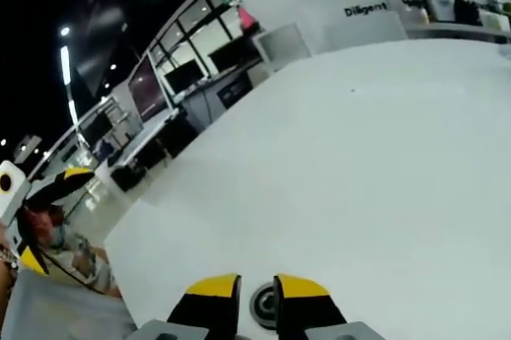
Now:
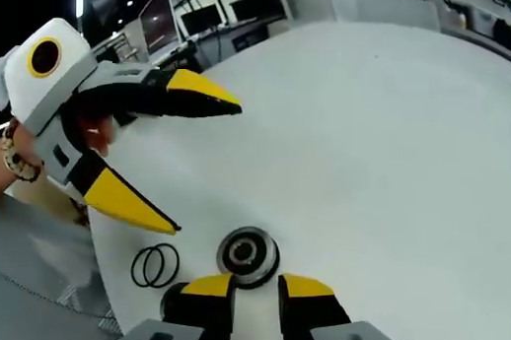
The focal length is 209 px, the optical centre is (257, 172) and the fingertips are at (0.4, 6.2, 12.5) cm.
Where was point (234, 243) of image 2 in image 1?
[262, 296]
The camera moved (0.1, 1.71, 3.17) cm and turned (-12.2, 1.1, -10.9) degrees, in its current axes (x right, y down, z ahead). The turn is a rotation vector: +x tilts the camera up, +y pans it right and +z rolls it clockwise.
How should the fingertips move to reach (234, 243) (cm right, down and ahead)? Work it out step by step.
In image 1: (262, 296)
Lens distortion: too large to triangulate
Depth ≈ 13.6 cm
Right of the camera ≈ -1.5 cm
Down from the camera ≈ 4.9 cm
From the fingertips = (right, down, depth) - fingertips = (-1.5, 4.9, 13.6) - (0.4, 6.2, 12.5) = (-1.9, -1.3, 1.1) cm
If I closed now, would that point be between the fingertips? maybe
